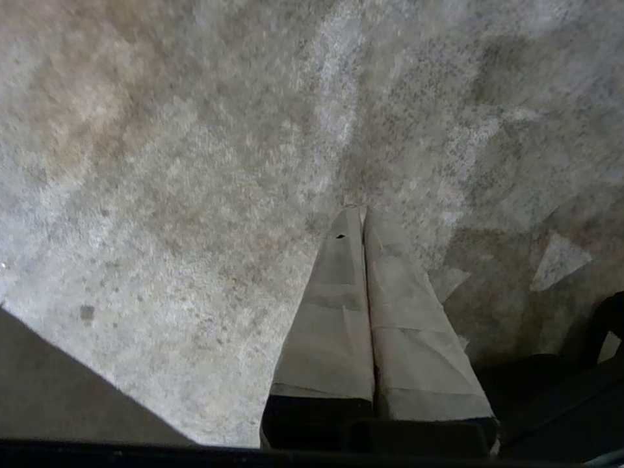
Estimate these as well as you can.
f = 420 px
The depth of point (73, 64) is 437 mm.
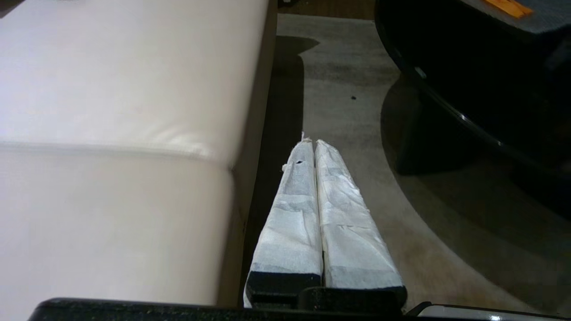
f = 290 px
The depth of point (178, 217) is 317 mm.
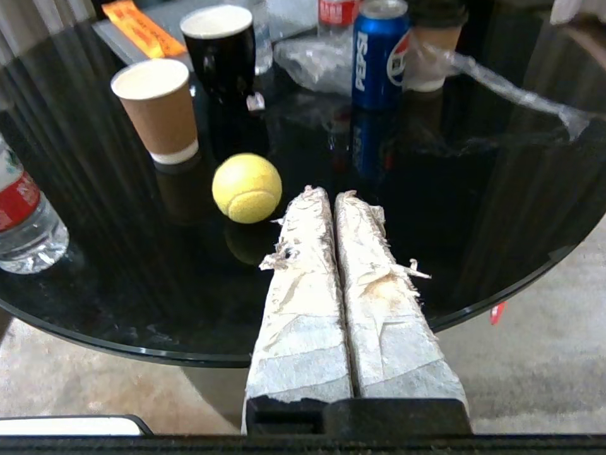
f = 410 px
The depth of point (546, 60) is 582 mm.
